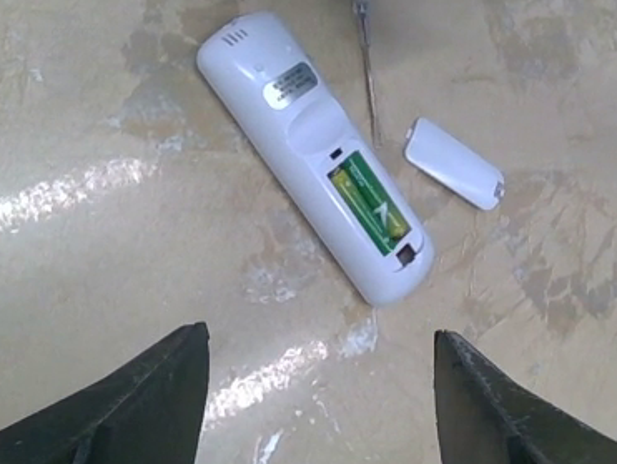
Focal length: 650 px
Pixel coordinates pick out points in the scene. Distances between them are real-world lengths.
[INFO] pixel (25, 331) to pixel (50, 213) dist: 0.04 meters.
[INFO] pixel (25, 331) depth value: 0.23 meters.
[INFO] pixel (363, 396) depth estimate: 0.30 meters.
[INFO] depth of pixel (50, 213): 0.24 meters.
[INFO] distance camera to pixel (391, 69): 0.33 meters.
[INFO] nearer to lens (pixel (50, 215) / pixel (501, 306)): Pixel (50, 215).
